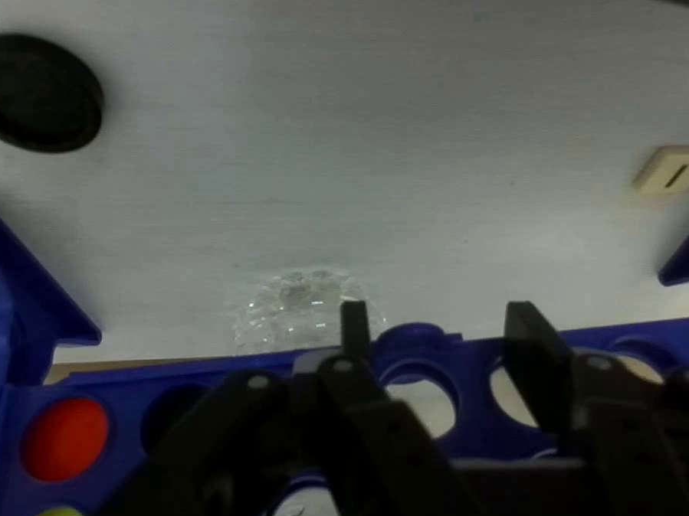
Of the two, the spot at pixel (153,76) and the spot at pixel (657,273), which is closest to the camera?
Answer:
Comparing how far the spot at pixel (153,76) and the spot at pixel (657,273) are from the camera, the nearer is the spot at pixel (153,76).
The spot at pixel (591,289) from the spot at pixel (679,96), distance (meters)? No need to be exact.
Answer:
The direct distance between the spot at pixel (591,289) and the spot at pixel (679,96) works out to 0.11 m.
How far is the spot at pixel (591,289) from where the picture was taken (meters)? No need to be exact.
Answer:
From where the picture was taken, the spot at pixel (591,289) is about 0.26 m away.
What's the distance from my viewpoint to the spot at pixel (487,13) (meters)? No need to be exact.
Answer:
The distance from the camera to the spot at pixel (487,13) comes out to 0.14 m.
Quick check: how far is the spot at pixel (657,273) from the spot at pixel (488,261) (meters)? No need to be exact.
Answer:
As the crow flies, the spot at pixel (657,273) to the spot at pixel (488,261) is 0.08 m.
Work out how far the spot at pixel (496,369) is from the spot at pixel (487,13). Measure in meters. No need to be exact.
Answer:
The spot at pixel (496,369) and the spot at pixel (487,13) are 0.10 m apart.
camera to the spot at pixel (496,369) distance pls
Measure in meters. No need to be exact.
Answer:
The depth at the spot at pixel (496,369) is 0.17 m.
Which one's nearer, the spot at pixel (679,96) or the spot at pixel (488,261)?
Answer:
Of the two, the spot at pixel (679,96) and the spot at pixel (488,261), the one nearest the camera is the spot at pixel (679,96).
